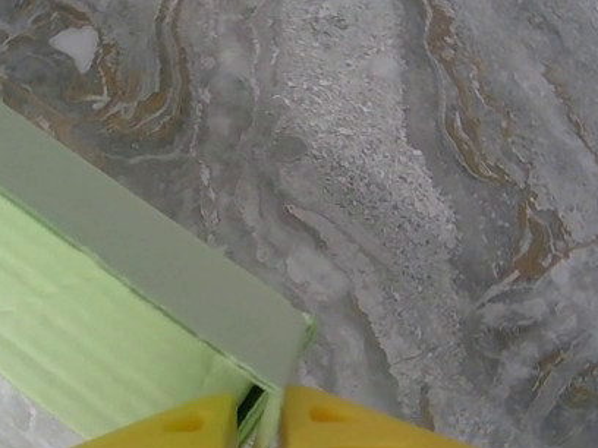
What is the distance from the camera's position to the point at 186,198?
0.215 m

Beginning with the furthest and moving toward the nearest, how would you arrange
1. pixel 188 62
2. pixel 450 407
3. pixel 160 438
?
pixel 188 62 > pixel 450 407 > pixel 160 438

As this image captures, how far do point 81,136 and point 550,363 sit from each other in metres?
0.195

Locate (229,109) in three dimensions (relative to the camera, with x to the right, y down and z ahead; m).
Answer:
(-0.028, -0.046, 0.227)

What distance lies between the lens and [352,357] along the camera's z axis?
20.9 cm

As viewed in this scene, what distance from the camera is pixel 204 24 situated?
9.26 inches

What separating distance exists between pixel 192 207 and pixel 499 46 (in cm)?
14.9

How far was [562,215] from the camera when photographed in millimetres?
234

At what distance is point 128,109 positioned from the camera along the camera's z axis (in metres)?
0.221

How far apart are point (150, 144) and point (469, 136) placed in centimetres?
12.8

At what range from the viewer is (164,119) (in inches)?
8.75

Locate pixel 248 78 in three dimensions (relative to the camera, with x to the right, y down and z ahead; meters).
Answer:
(-0.021, -0.060, 0.231)

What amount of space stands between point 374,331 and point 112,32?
6.25 inches

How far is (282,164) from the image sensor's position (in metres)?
0.224

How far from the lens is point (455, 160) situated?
0.767ft

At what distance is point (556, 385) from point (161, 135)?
0.173 metres

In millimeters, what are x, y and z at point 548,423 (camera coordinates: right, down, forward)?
(88, 70, 212)

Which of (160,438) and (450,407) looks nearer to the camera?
(160,438)

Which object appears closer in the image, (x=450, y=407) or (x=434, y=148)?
(x=450, y=407)

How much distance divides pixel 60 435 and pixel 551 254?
19.1 centimetres

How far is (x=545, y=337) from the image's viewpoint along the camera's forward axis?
0.220 m

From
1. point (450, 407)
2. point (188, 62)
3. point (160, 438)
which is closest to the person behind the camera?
point (160, 438)

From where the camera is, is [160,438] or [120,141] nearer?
[160,438]
